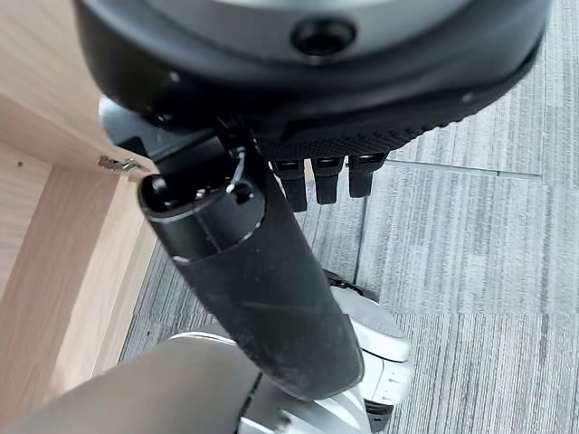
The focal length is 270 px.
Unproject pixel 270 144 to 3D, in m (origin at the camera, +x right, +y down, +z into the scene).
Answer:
(-0.004, -0.020, 0.067)

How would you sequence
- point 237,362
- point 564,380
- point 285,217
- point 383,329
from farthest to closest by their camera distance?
point 564,380 > point 383,329 > point 237,362 > point 285,217

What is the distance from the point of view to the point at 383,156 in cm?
10.0

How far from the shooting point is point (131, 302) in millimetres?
592

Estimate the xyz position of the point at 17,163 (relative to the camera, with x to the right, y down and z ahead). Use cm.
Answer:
(-58.2, -13.3, 58.1)

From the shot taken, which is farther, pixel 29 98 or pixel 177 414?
pixel 29 98

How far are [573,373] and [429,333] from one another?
22.0cm

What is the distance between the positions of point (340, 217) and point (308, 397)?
463 mm

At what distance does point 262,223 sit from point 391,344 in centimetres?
24.0

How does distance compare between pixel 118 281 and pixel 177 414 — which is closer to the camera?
pixel 177 414

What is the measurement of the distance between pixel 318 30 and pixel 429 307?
535 millimetres

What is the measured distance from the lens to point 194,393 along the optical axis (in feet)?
0.409

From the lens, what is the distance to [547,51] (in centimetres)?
53.5

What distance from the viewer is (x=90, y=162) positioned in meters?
0.525

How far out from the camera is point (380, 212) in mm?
539

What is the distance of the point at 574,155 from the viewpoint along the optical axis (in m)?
0.487

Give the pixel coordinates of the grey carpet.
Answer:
(470, 234)

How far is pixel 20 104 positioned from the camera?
327mm
